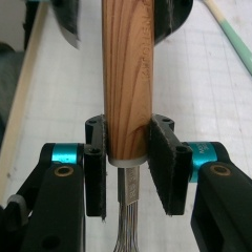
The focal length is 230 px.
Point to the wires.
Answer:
[127,220]

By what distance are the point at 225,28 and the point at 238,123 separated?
0.129m

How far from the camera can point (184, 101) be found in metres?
0.246

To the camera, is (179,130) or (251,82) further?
(251,82)

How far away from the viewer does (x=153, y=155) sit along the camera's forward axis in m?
0.087

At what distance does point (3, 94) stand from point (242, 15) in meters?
0.344

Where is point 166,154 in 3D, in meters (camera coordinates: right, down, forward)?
(0.013, 0.010, 0.077)

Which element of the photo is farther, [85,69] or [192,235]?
[85,69]

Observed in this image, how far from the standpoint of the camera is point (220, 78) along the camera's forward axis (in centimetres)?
26.6

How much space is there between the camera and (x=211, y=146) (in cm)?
7.7

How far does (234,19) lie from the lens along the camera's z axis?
1.021 feet

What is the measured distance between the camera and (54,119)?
0.705ft

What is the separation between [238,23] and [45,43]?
24.7cm

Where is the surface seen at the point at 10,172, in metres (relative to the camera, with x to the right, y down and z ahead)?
(-0.100, 0.040, 0.189)

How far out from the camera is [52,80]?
233mm

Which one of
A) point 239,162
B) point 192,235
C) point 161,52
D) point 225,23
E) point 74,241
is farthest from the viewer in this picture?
point 225,23

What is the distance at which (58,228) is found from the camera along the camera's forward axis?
0.047 metres

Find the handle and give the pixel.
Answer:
(127, 79)

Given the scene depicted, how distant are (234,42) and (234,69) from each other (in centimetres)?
3.9
